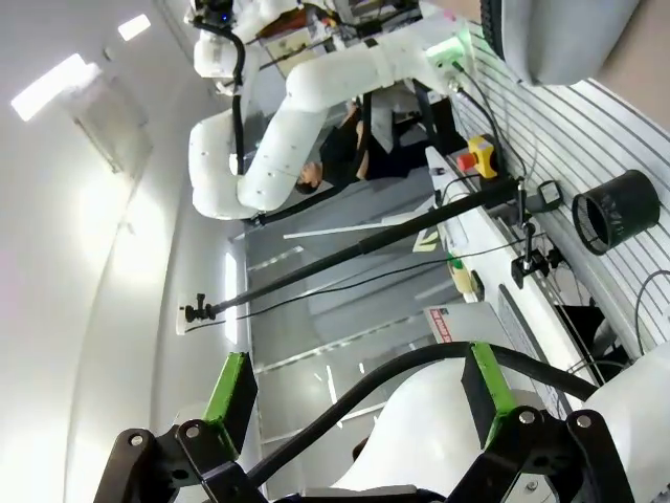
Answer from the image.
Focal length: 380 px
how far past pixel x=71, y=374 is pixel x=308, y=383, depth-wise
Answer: Close to 1.77 m.
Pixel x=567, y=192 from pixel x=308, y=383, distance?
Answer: They're about 3.12 m apart.
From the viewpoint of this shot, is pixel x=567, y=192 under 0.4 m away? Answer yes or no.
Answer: no
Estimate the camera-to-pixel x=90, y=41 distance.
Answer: Its depth is about 2.47 m.
